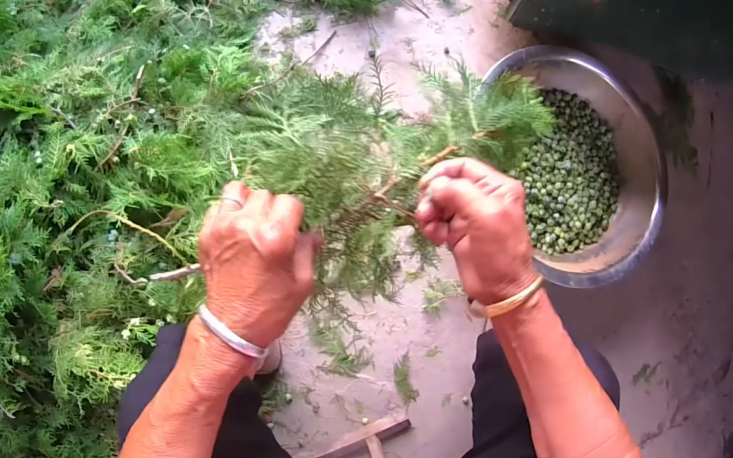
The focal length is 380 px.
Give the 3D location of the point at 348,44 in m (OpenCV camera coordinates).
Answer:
(-0.038, -0.393, 0.748)

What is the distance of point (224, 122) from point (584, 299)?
0.869 metres

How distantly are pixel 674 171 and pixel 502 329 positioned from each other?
87.4 cm

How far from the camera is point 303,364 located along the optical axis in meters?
0.718

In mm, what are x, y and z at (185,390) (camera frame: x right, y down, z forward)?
(-123, 113, 224)

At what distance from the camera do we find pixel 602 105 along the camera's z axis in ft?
2.301

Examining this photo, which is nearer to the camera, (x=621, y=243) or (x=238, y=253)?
(x=238, y=253)

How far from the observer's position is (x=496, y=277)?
0.843 ft

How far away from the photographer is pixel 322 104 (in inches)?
12.16

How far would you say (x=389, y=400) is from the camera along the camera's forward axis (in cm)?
71.8

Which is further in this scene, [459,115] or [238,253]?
[459,115]

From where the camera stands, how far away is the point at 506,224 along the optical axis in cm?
24.6

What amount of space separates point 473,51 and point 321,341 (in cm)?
69.1

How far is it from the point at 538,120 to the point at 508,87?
5.0 centimetres

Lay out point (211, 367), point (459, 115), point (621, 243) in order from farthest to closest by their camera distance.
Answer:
point (621, 243), point (459, 115), point (211, 367)

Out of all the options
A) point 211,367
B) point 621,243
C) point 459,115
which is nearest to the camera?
point 211,367

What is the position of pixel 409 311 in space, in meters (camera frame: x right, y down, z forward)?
(0.084, 0.161, 0.728)

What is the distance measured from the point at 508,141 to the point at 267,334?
296 millimetres

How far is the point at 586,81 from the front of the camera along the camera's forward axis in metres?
0.680

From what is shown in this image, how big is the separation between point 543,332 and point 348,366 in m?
0.532

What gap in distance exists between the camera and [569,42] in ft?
2.405

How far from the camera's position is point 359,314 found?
28.50 inches
